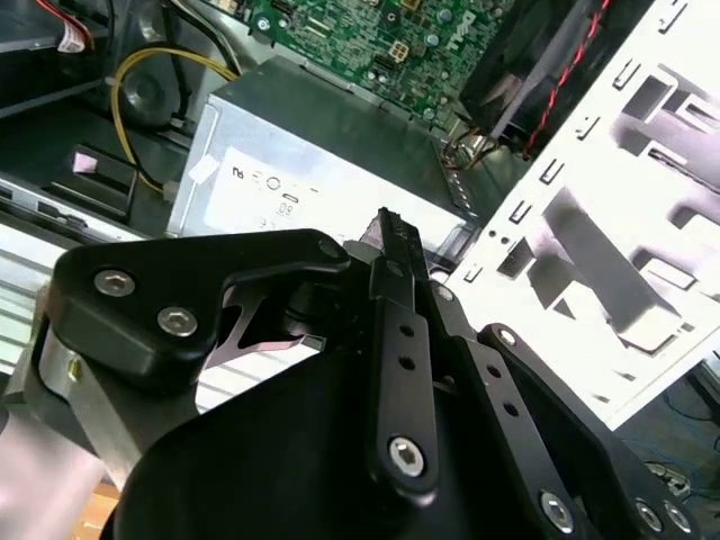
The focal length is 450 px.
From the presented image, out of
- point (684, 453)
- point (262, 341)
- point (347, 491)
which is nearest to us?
point (347, 491)

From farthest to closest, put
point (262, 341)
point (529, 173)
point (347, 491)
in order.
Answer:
point (529, 173) > point (262, 341) > point (347, 491)

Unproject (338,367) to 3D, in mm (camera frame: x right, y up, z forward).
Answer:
(-4, -20, 88)

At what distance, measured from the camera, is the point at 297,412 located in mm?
74

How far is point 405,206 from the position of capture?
0.217 meters

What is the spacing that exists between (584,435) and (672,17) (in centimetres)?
15.5

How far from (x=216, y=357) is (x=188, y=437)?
3.6cm

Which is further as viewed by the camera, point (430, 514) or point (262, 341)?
point (262, 341)

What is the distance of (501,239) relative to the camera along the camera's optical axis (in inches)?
8.22

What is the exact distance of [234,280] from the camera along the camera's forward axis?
0.092 meters

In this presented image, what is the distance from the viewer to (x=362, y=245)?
0.459 ft

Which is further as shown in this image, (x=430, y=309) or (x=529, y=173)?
(x=529, y=173)

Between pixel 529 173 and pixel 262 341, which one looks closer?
pixel 262 341

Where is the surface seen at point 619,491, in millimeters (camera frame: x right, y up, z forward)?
(48, -41, 81)

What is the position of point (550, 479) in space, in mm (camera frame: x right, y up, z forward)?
(31, -35, 72)

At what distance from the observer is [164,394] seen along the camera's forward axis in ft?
0.246

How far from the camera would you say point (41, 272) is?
23.2cm

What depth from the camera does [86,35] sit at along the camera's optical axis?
0.881 feet

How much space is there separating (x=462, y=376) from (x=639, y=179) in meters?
0.345

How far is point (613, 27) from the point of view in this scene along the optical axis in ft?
0.554

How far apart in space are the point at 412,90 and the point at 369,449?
0.302 metres

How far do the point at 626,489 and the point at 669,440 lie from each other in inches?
83.81

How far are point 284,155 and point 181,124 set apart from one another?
187 millimetres
